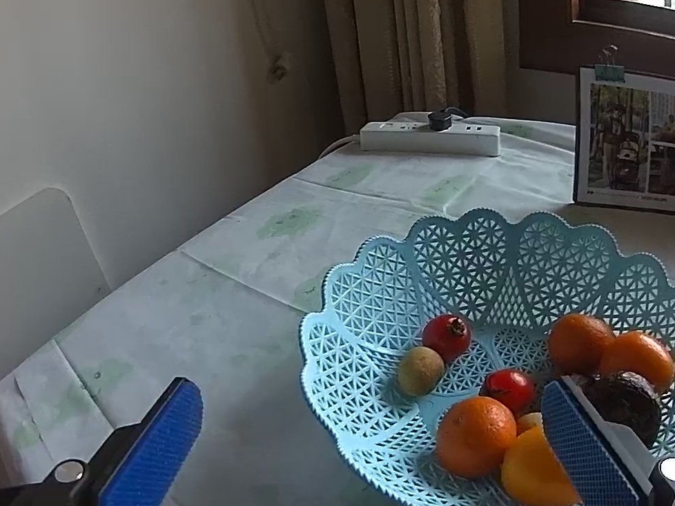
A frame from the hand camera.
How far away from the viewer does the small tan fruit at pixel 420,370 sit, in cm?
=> Approximately 22.0 cm.
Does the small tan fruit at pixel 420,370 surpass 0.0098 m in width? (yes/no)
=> yes
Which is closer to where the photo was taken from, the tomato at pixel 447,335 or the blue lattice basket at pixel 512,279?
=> The tomato, I think.
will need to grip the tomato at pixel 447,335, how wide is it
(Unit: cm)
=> It's about 2.7 cm across.
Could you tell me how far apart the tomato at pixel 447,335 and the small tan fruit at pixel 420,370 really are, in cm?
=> Estimated: 2.7 cm.
